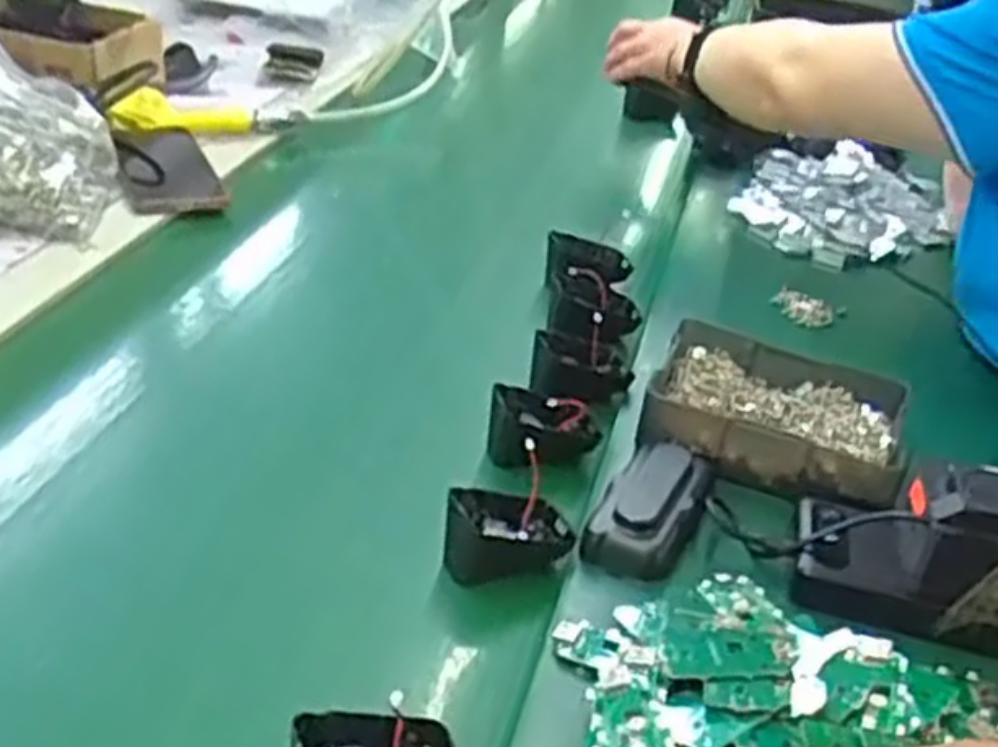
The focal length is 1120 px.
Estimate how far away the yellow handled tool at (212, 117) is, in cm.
106.9
